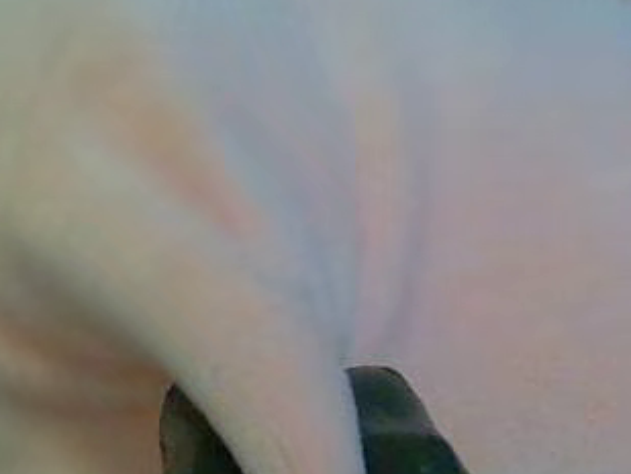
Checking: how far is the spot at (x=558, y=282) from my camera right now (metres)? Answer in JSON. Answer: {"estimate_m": 0.138}
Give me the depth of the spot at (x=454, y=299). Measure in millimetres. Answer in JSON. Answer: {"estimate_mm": 131}
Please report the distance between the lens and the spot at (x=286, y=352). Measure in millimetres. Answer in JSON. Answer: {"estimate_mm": 68}
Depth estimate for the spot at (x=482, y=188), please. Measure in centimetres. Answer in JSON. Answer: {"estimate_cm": 14.5}
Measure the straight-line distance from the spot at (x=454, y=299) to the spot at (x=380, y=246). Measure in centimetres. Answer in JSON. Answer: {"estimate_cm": 1.4}
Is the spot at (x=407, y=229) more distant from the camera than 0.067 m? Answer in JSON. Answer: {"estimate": true}
